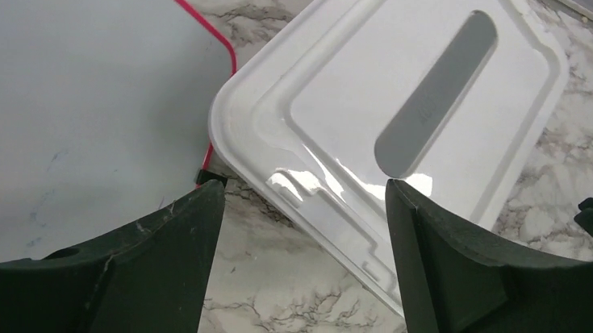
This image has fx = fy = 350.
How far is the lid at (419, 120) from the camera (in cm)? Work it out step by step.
True size ≈ 20.6 cm
Edge pixels: (310, 5), (501, 207)
Size in the image = √((501 - 310)² + (207 - 5)²) = 278 px
Distance = focal length × true size / size in the image = 350 × 20.6 / 278 = 25.9 cm
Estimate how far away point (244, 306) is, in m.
0.332
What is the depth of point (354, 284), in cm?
38.2
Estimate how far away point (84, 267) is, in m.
0.060
